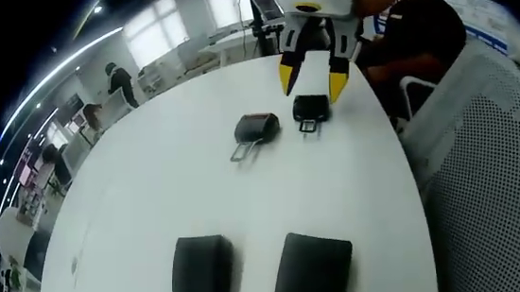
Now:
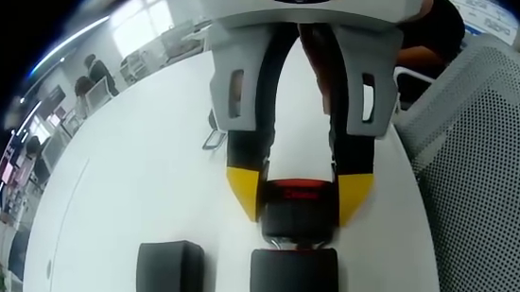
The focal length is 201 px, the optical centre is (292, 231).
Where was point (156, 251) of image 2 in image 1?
[192, 244]
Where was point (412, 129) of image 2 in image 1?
[415, 139]
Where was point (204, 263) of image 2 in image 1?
[234, 256]
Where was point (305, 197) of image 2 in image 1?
moved
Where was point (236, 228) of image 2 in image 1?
[262, 227]
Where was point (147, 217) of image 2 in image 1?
[180, 219]
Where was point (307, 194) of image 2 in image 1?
moved
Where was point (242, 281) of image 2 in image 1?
[266, 271]
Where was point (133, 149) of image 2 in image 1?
[164, 160]
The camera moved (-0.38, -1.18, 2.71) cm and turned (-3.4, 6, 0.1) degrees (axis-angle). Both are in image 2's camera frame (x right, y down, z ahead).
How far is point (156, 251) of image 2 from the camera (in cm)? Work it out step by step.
Same point in image 1: (192, 244)
Lens distortion: too large to triangulate
Estimated depth ~ 11.8 cm
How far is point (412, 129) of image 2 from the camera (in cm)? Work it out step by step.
Same point in image 1: (415, 139)
Lens distortion: too large to triangulate
Estimated depth ~ 17.6 cm
